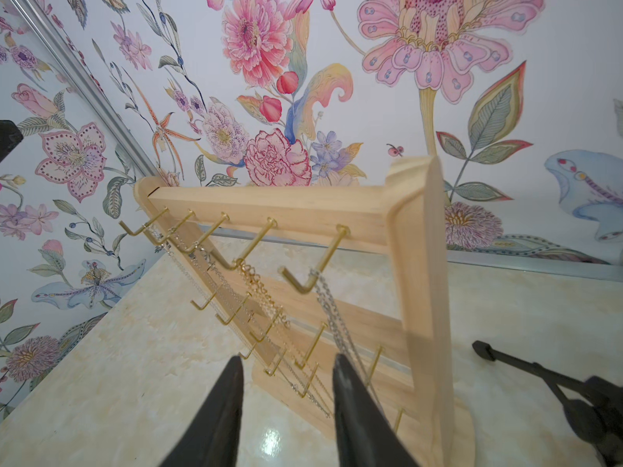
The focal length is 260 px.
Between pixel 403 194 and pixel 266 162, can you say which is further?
pixel 266 162

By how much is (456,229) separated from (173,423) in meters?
0.477

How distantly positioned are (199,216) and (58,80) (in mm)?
696

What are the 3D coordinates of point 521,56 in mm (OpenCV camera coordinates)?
(188, -150, 249)

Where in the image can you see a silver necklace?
(325,308)

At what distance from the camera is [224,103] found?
17.21 inches

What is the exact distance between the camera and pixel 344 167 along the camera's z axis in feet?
1.353

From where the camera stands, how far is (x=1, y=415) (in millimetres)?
503

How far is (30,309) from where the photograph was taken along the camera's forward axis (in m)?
0.527

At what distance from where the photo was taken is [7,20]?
0.461 metres

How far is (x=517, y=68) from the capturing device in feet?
0.840

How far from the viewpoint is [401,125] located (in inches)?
13.13

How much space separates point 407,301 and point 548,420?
0.843ft

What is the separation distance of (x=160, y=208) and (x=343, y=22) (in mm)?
268

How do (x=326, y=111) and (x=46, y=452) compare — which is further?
(x=46, y=452)

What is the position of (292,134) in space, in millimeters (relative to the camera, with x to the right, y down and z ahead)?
(-33, -150, 415)

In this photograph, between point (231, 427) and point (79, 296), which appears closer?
point (231, 427)

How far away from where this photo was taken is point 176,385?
39.9 cm
